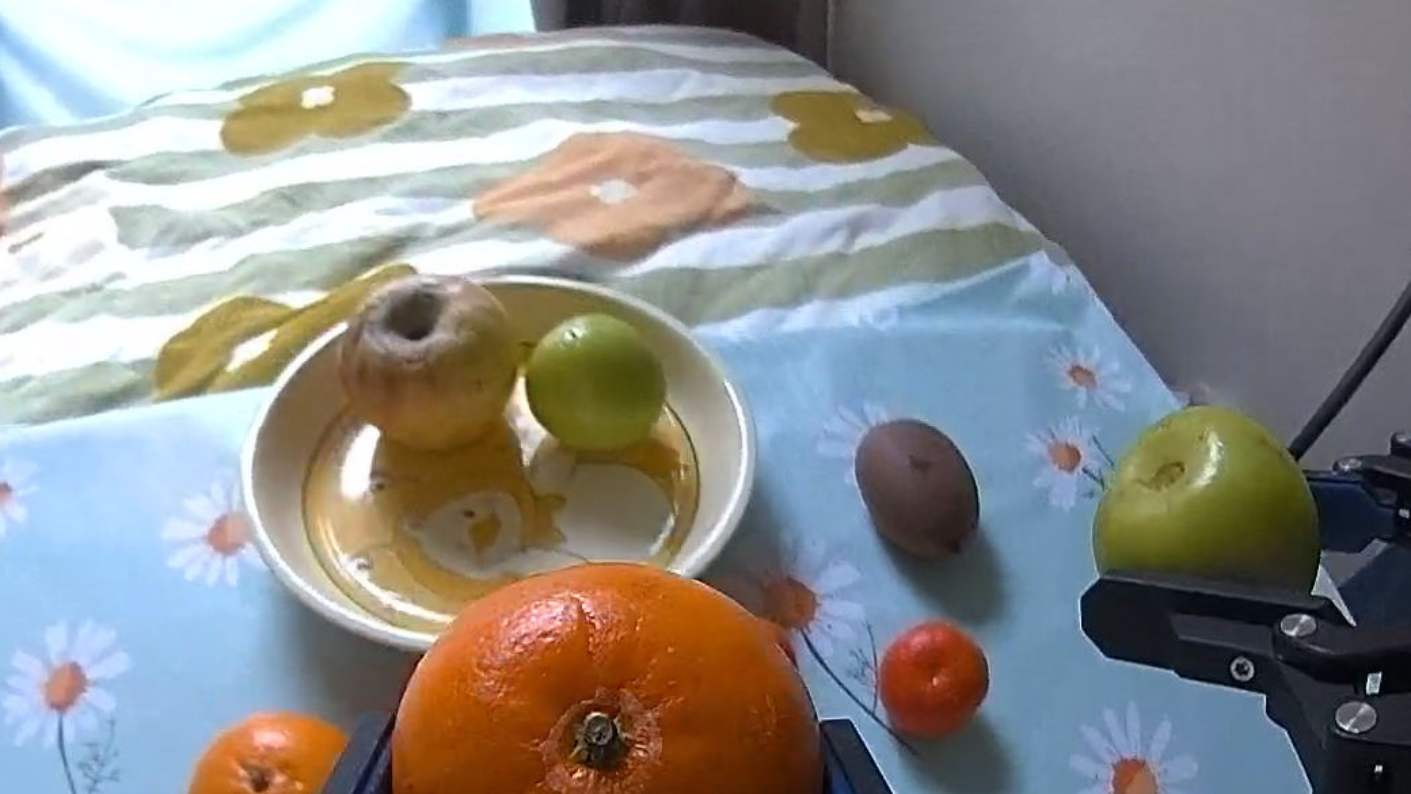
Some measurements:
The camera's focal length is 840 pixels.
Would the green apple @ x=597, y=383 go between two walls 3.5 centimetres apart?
no
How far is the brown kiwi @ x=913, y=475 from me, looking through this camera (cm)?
30.9
